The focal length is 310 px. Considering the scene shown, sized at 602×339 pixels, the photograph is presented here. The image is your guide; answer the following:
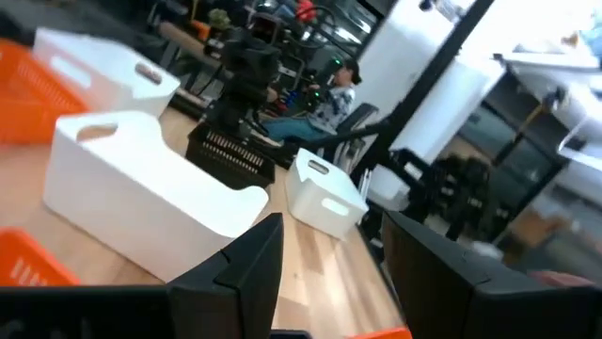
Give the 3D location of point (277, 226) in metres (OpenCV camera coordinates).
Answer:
(-0.008, 0.016, 0.092)

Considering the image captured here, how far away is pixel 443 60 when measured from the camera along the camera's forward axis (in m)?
0.74

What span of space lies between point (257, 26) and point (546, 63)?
367.0 cm

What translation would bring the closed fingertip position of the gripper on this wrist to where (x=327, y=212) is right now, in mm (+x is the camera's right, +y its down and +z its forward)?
(35, 57, 477)

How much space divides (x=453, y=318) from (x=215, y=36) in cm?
59.9

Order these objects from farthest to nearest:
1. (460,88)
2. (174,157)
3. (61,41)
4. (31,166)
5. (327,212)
(460,88) > (327,212) > (61,41) > (174,157) > (31,166)

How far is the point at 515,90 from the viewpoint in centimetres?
384.4

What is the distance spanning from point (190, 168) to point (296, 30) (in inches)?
14.81

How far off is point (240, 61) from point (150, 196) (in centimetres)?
37.9

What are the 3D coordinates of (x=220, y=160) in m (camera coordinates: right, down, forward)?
(-0.141, -0.020, 0.515)

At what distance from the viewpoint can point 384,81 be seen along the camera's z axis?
3886 millimetres

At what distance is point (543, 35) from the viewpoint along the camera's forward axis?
301.8 cm

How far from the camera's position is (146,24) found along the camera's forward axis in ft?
12.19

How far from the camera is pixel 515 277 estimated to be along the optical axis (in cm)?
6.0

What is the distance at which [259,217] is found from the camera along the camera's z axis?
50.5 cm

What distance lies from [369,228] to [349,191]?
34.5 cm

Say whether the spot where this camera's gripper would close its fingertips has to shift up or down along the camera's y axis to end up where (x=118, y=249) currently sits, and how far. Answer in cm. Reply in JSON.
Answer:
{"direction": "down", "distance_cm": 5.4}

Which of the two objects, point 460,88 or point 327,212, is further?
point 460,88

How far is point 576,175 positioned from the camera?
378.7 centimetres

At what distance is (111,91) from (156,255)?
27.6cm

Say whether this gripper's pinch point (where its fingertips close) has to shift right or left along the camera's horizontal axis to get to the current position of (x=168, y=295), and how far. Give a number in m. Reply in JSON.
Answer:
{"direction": "left", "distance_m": 0.026}

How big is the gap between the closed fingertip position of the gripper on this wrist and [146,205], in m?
0.21

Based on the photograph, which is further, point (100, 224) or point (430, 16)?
point (430, 16)

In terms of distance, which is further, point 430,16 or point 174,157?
point 430,16

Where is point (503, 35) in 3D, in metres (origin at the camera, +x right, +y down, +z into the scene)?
(2.171, -1.492, 3.278)

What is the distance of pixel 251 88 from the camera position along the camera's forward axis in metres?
0.69

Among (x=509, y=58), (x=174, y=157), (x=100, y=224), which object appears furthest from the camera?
(x=509, y=58)
